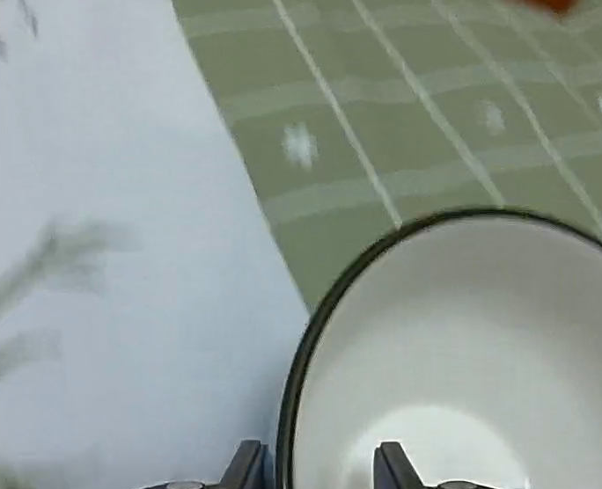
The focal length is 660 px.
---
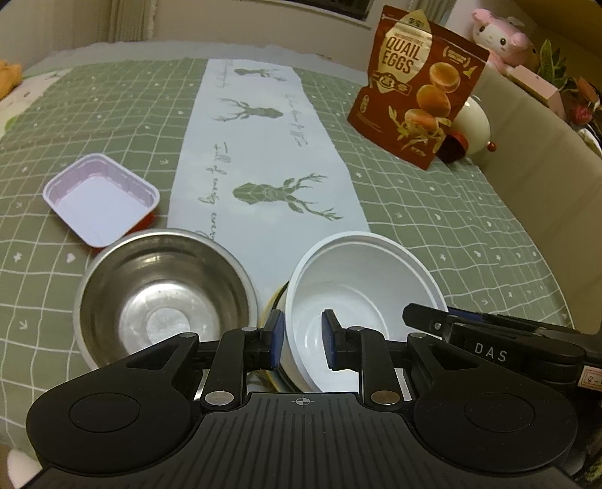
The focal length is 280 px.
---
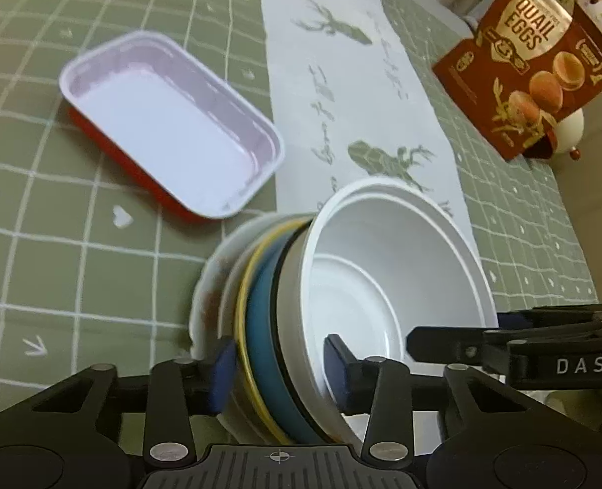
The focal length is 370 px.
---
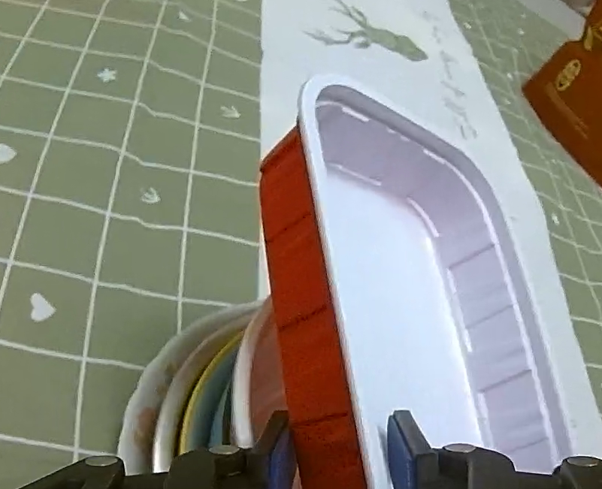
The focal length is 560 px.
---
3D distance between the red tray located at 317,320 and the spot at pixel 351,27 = 21.2 in
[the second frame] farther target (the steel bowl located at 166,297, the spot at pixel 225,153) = The spot at pixel 225,153
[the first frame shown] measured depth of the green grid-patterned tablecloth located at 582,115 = 12.8 in
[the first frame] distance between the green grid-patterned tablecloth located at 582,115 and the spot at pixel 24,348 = 11.4 in
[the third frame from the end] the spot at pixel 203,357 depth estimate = 3.4 in
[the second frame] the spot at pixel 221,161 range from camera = 17.3 in
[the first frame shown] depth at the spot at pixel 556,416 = 7.6 in
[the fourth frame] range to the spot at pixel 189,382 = 9.0 in
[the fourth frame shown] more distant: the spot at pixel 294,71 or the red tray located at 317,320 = The spot at pixel 294,71
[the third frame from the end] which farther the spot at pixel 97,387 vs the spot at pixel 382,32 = The spot at pixel 382,32
